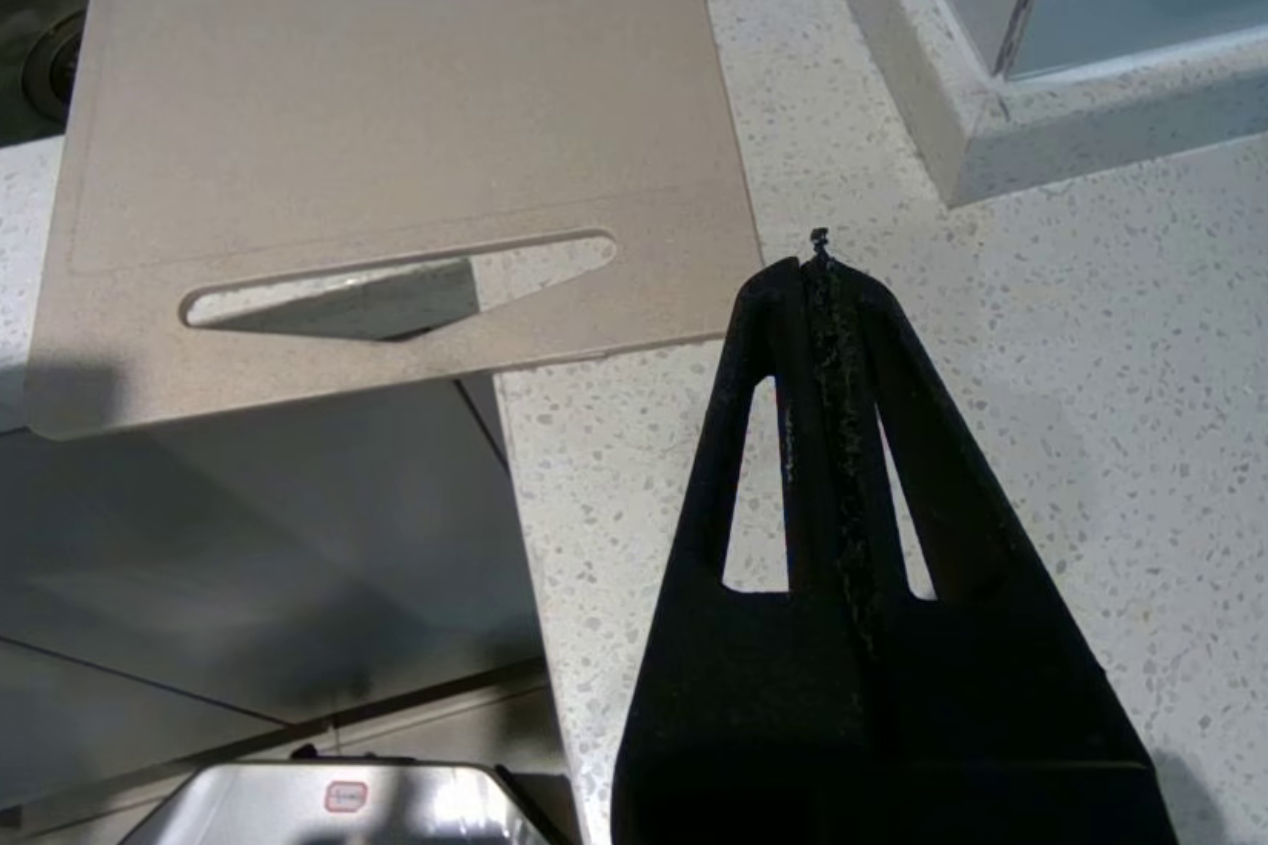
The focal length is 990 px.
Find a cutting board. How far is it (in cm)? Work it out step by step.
Position in the image: (403, 68)
Opposite edges: (73, 108), (706, 11)
Size in the image = √((706 − 73)² + (108 − 11)²) = 640 px
Actual size ≈ 26.7 cm
Depth = focal length × actual size / size in the image = 990 × 26.7 / 640 = 41.3 cm
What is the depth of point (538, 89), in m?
0.400
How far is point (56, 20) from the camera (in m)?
0.702
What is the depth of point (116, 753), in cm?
92.2
